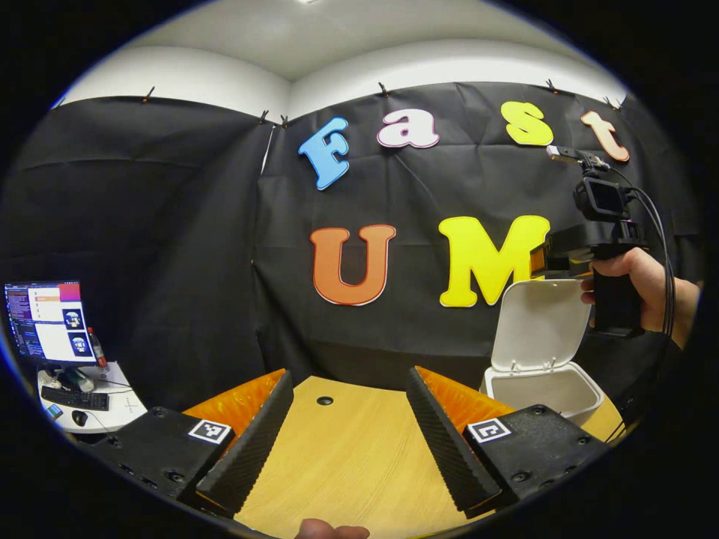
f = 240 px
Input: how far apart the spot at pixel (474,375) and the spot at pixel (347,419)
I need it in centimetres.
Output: Looks like 48.1 centimetres.
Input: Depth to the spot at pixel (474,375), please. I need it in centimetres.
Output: The spot at pixel (474,375) sits about 71.7 centimetres away.
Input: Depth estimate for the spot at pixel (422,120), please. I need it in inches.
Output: Looks like 30.1 inches.
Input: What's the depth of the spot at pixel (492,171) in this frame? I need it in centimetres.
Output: It's 66.8 centimetres away.
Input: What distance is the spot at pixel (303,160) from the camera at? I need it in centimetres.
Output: The spot at pixel (303,160) sits about 96.3 centimetres away.
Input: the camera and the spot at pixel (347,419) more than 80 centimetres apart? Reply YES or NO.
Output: NO
